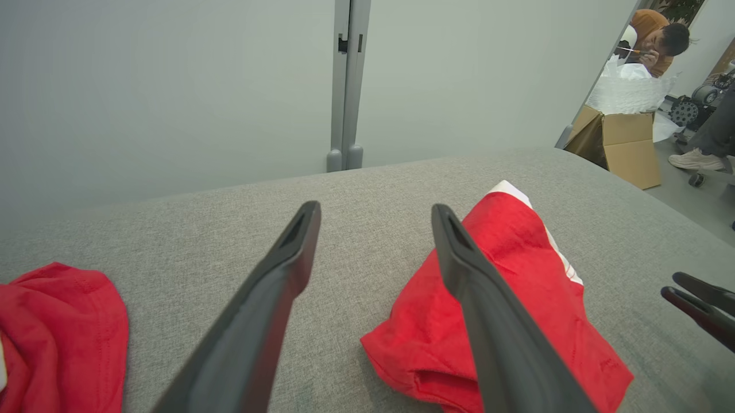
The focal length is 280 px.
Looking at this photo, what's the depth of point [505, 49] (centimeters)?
roughly 68.8cm

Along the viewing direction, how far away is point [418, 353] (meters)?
roughly 0.146m

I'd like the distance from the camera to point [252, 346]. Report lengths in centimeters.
roughly 6.1cm

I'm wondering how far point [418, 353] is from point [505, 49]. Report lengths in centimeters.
roughly 77.4cm

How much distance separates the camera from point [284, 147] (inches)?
roughly 23.1in

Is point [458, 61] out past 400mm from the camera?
yes

